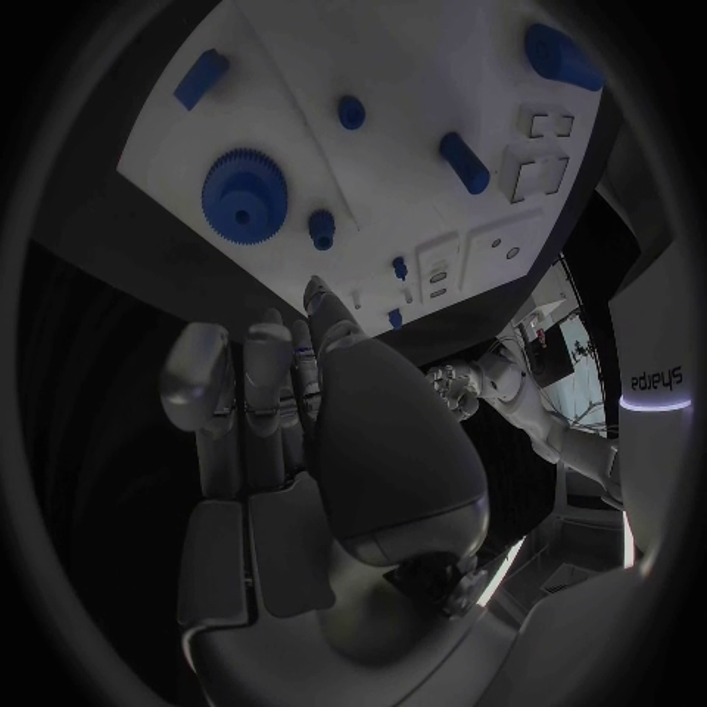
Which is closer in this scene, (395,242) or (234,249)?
(234,249)

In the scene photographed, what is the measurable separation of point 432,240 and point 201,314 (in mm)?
274

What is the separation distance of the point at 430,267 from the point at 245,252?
0.656ft

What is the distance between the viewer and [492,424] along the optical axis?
1003mm

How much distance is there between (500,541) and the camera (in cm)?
79.0

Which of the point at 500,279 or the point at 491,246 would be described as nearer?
the point at 491,246

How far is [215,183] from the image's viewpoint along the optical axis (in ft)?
0.298

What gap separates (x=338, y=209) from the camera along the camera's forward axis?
0.146m

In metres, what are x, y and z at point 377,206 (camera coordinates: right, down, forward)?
(0.023, -0.091, 0.138)

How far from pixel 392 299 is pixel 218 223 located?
22.5 cm

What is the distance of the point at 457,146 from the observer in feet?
0.294

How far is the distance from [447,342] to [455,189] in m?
0.410

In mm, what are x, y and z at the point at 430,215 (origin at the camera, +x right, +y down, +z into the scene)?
(79, -105, 164)

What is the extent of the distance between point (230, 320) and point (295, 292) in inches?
3.67

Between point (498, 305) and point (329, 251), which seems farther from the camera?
point (498, 305)

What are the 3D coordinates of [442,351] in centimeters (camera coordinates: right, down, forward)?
(28.4, -0.4, 55.9)

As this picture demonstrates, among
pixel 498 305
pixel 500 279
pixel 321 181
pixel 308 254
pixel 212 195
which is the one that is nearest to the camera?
pixel 212 195

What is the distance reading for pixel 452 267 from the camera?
0.222m

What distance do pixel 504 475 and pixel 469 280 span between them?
1243 mm

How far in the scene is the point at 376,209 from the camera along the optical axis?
5.53 inches

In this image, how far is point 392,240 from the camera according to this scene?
7.28 inches

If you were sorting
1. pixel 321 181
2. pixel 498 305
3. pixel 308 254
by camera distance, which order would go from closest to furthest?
pixel 321 181, pixel 308 254, pixel 498 305

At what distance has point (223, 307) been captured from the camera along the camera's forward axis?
203 millimetres
